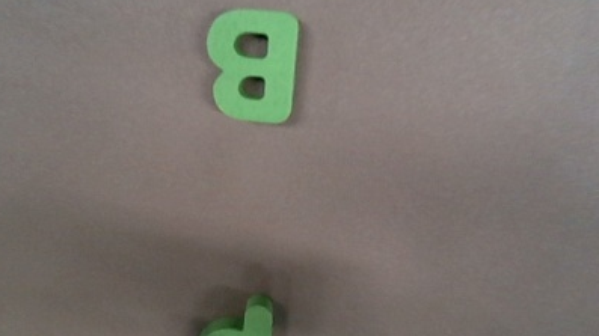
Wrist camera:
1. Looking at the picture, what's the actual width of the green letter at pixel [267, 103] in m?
Around 0.022 meters across.
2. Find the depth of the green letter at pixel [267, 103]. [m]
I'd estimate 0.165 meters.
